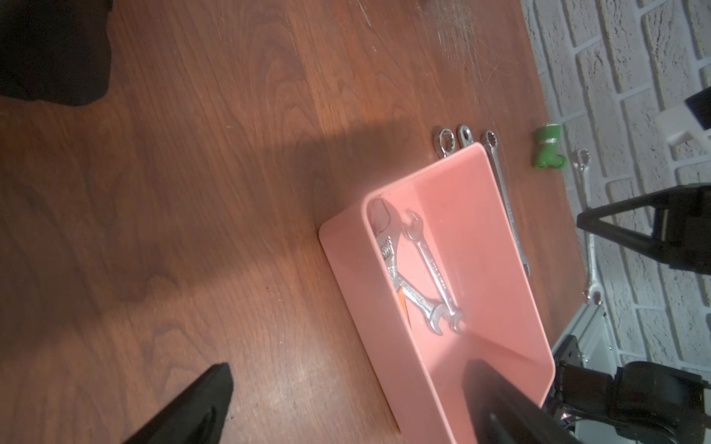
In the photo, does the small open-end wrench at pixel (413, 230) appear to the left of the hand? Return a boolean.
false

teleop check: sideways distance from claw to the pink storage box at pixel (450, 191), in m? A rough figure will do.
0.10 m to the right

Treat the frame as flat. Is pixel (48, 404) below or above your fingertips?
below

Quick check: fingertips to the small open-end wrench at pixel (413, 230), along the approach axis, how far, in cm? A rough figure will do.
around 18 cm

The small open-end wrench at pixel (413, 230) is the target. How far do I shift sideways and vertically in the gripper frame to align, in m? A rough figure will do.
0.07 m to the right, 0.04 m down

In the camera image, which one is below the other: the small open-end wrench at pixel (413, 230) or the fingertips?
the fingertips

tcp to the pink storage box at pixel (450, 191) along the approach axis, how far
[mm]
around 186 mm

